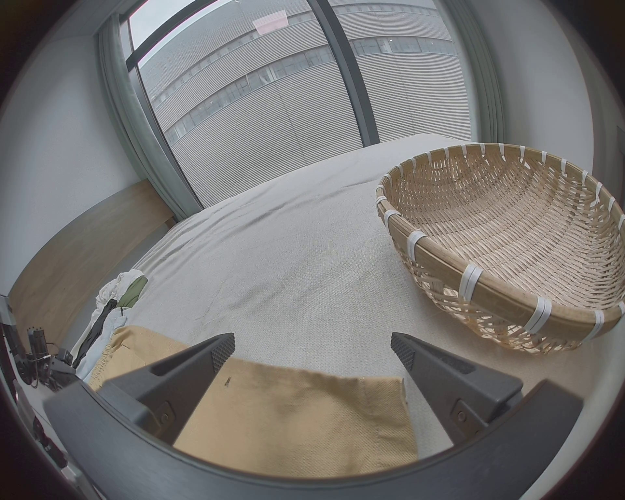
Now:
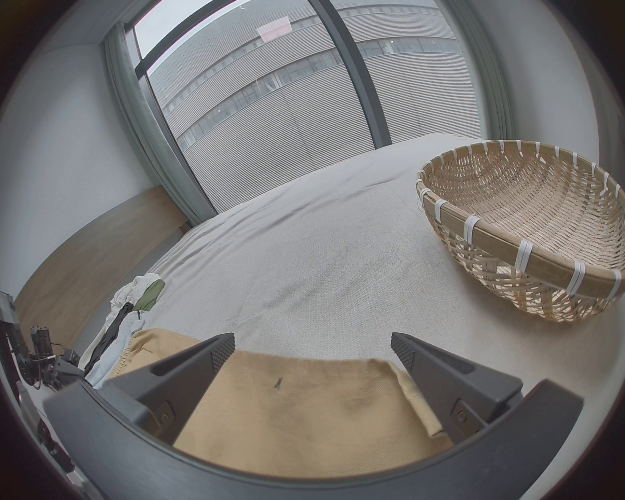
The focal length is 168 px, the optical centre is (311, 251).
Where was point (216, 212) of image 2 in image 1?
[202, 207]
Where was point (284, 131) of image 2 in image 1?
[271, 126]
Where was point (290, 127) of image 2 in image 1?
[278, 123]
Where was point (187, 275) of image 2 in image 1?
[168, 272]
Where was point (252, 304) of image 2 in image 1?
[220, 304]
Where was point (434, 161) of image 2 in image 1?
[404, 165]
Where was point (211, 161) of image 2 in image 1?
[197, 155]
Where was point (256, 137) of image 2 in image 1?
[243, 132]
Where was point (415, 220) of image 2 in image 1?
[383, 225]
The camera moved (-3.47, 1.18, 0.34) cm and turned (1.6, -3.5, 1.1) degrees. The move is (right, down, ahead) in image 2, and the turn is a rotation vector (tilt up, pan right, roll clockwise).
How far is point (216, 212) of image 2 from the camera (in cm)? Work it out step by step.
Same point in image 1: (202, 207)
Lens distortion: too large to triangulate
Depth by eye ≈ 124.3 cm
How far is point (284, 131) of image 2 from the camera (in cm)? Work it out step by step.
Same point in image 1: (271, 126)
Lens distortion: too large to triangulate
Depth by eye ≈ 96.5 cm
